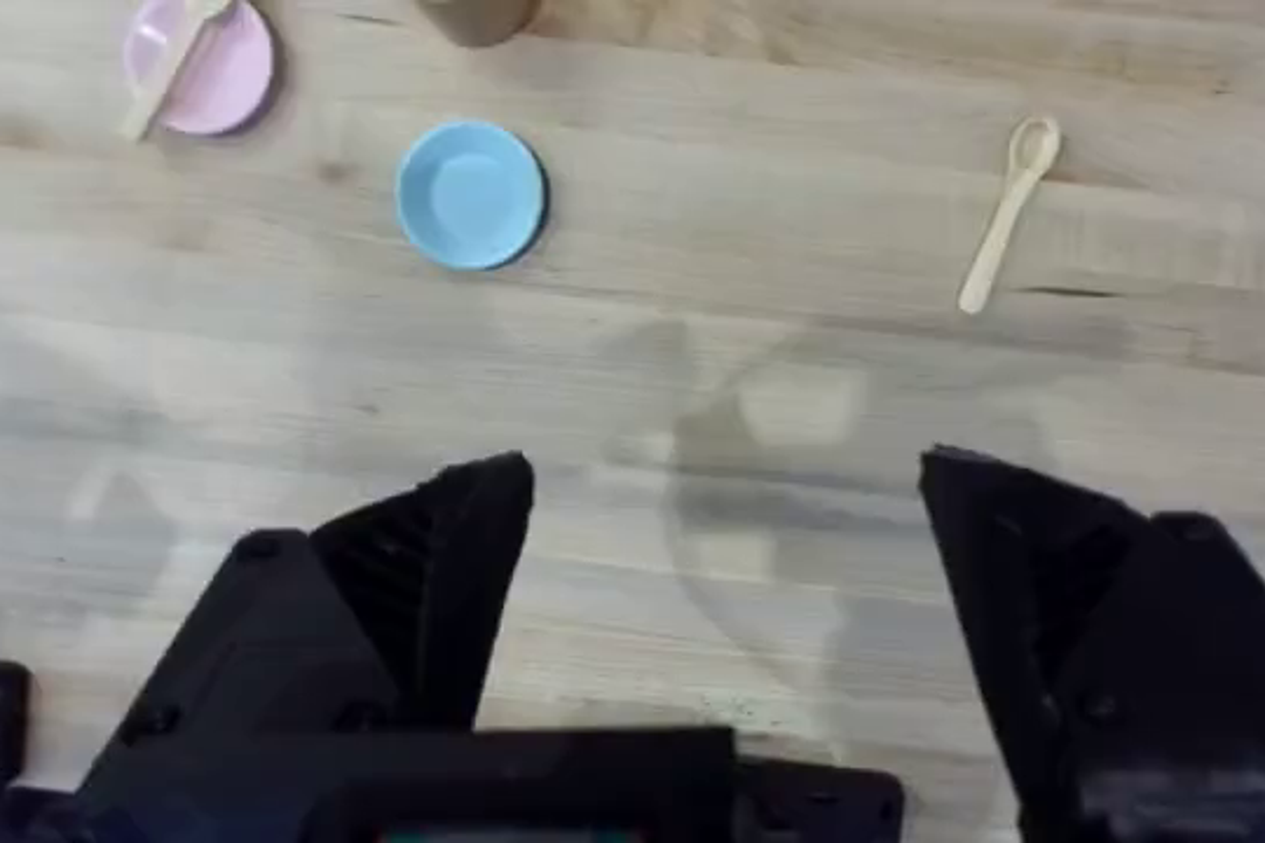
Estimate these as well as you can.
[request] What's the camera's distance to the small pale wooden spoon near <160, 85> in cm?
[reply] 45.9 centimetres.
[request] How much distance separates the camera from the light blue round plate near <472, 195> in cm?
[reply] 46.2 centimetres.
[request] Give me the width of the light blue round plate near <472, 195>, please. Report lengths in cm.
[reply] 7.8 centimetres.
